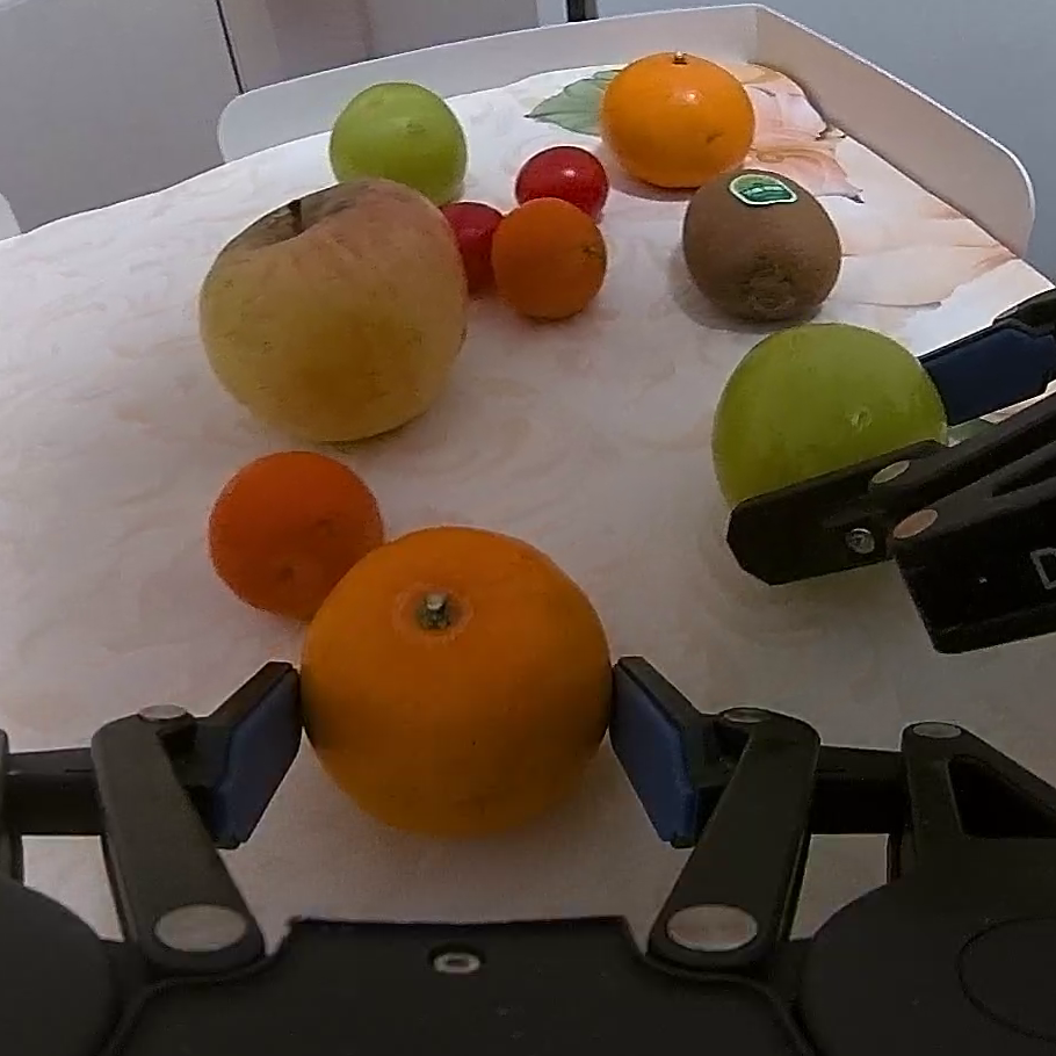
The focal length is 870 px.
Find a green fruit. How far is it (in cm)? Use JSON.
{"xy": [819, 399], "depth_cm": 16.8}
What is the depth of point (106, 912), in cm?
15.2
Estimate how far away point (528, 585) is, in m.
0.14
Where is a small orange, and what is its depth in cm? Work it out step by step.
Position in the image: (291, 520)
Edge pixels: (231, 590), (347, 468)
Span in pixels = √((347 − 231)² + (590 − 468)²) = 168 px
True span ≈ 3.7 cm
Distance from the camera = focal length × true span / span in pixels = 870 × 3.7 / 168 = 19.2 cm
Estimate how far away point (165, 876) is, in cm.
6.8
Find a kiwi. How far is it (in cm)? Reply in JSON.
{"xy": [761, 247], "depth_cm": 23.3}
